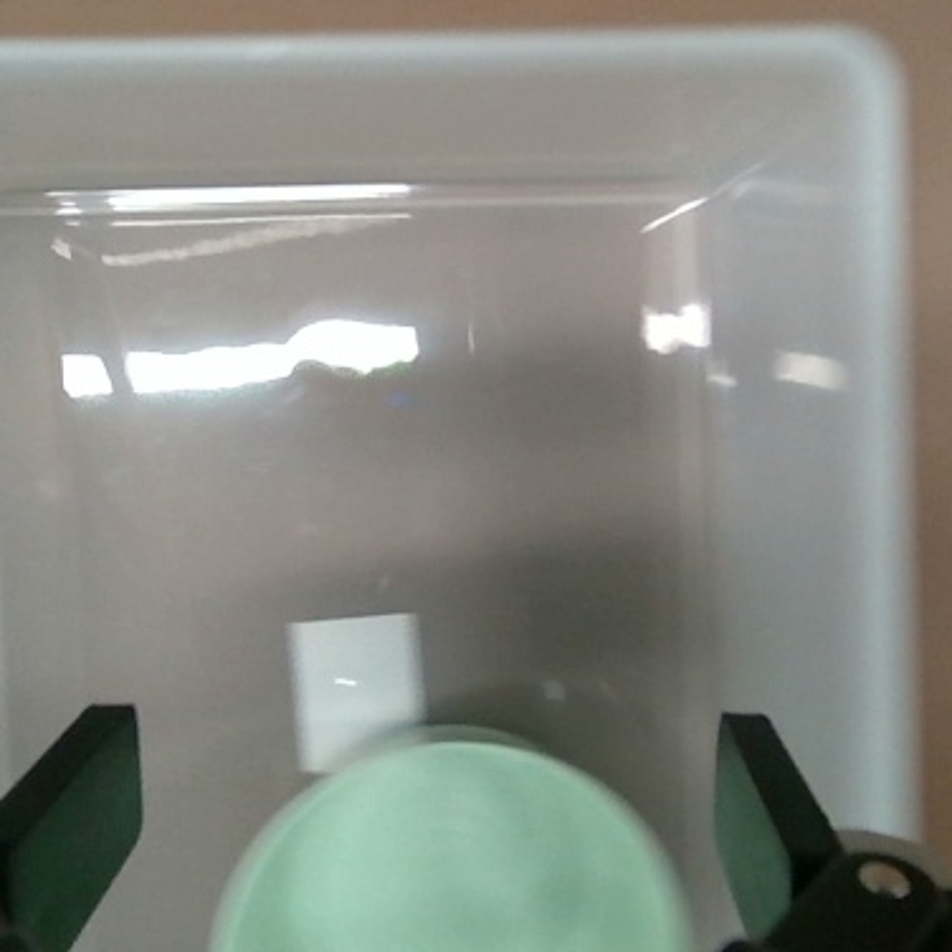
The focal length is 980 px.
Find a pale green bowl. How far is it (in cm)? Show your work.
Pixel: (444, 867)
Opposite edges: (239, 865), (669, 865)
Size in the image = 669 - 239 = 430 px
Real size ~ 12.0 cm
Depth = focal length * real size / size in the image = 980 * 12.0 / 430 = 27.3 cm
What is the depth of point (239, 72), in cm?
20.1
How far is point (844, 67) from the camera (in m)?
0.203
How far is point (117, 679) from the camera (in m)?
0.290
